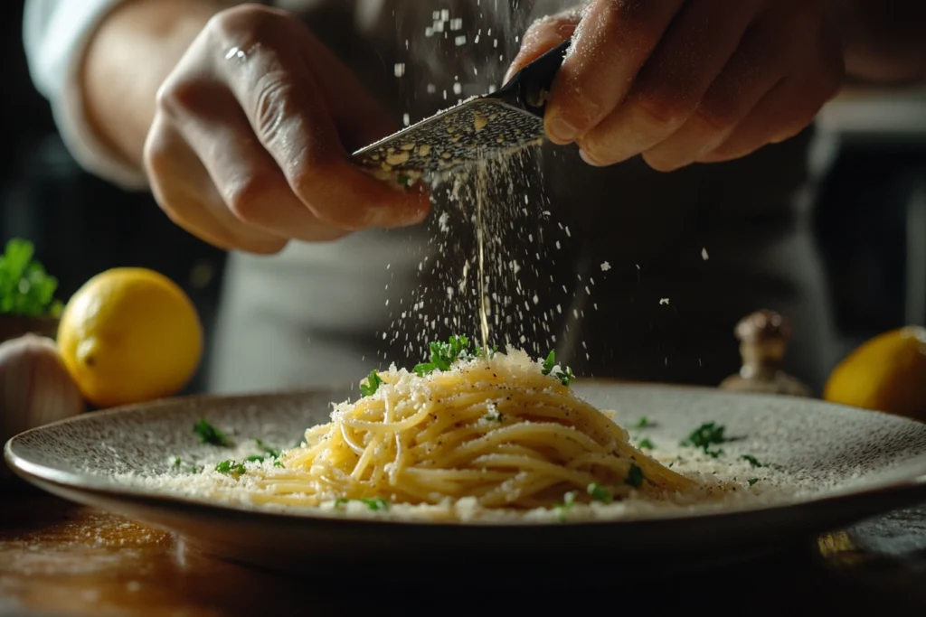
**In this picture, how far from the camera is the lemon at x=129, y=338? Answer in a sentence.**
In this image, the depth of the lemon at x=129, y=338 is roughly 72.9 cm.

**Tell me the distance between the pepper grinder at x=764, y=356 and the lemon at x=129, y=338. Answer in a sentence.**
Going straight from the pepper grinder at x=764, y=356 to the lemon at x=129, y=338 covers 31.8 cm.

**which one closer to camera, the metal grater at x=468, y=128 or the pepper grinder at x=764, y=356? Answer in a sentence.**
Between the metal grater at x=468, y=128 and the pepper grinder at x=764, y=356, the lens is nearest to the metal grater.

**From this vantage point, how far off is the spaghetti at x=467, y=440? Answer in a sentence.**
The estimated depth of the spaghetti at x=467, y=440 from the camera is 56.9 cm.

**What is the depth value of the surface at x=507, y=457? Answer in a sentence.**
The surface at x=507, y=457 sits 54.5 cm from the camera.

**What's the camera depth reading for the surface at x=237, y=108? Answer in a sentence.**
The surface at x=237, y=108 sits 66.9 cm from the camera.

